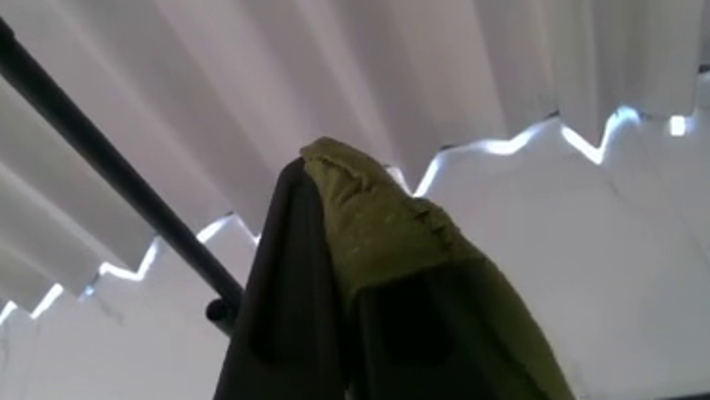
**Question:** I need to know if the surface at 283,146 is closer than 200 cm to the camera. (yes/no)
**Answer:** yes

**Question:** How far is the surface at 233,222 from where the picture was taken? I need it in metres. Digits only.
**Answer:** 1.625

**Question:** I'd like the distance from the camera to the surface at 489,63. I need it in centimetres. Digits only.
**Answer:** 128.2

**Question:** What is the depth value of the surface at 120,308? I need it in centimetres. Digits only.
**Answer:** 159.8

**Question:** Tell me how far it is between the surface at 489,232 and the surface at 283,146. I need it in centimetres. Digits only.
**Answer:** 49.8

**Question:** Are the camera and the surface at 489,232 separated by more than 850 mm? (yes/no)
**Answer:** yes

